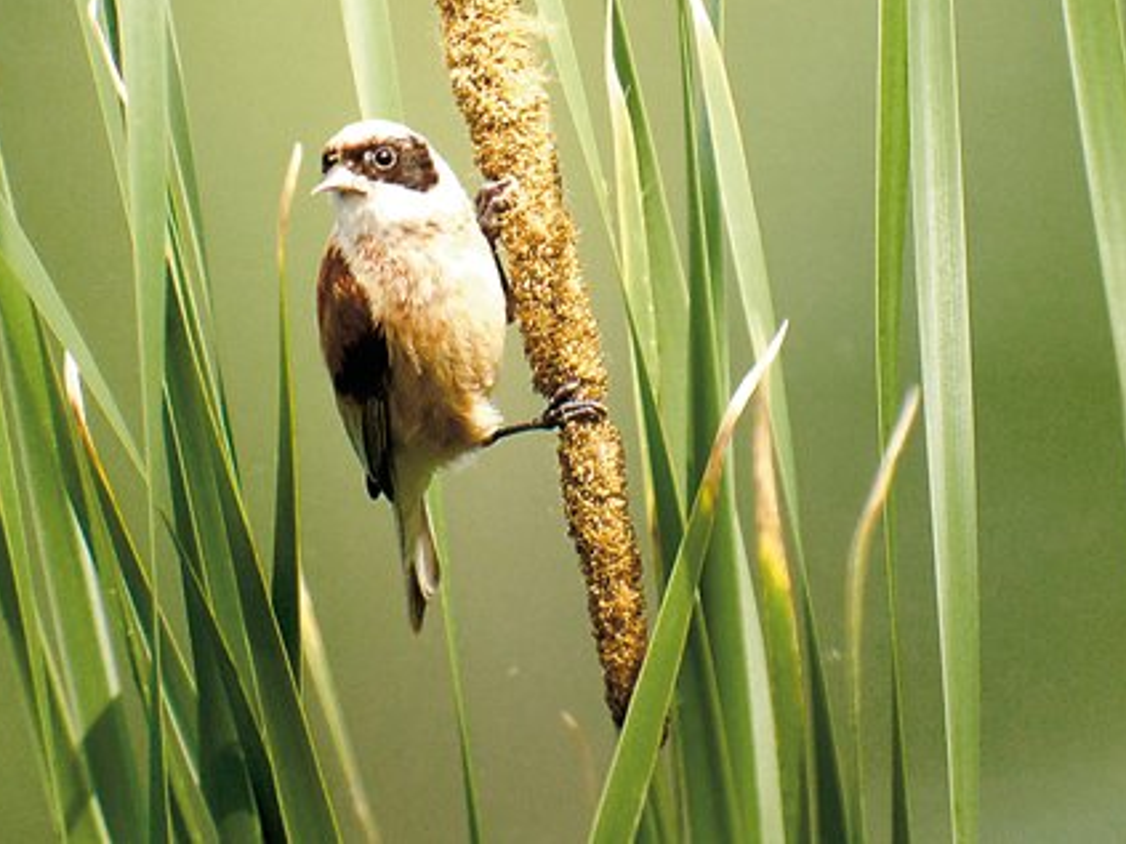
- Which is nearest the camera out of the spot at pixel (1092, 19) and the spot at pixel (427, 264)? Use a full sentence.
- Comparing the spot at pixel (1092, 19) with the spot at pixel (427, 264), the nearer to the camera is the spot at pixel (1092, 19).
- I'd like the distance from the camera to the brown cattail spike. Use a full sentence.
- The scene depth at the brown cattail spike is 52 centimetres.
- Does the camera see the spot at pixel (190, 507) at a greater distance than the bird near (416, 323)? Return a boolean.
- False
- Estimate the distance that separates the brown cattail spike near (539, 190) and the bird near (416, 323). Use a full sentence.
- The brown cattail spike near (539, 190) and the bird near (416, 323) are 5 centimetres apart.
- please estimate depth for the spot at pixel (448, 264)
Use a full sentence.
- From the viewpoint of this photo, the spot at pixel (448, 264) is 55 centimetres away.
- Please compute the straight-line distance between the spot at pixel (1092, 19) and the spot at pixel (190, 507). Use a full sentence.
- The spot at pixel (190, 507) lies at a distance from the spot at pixel (1092, 19) of about 19 centimetres.
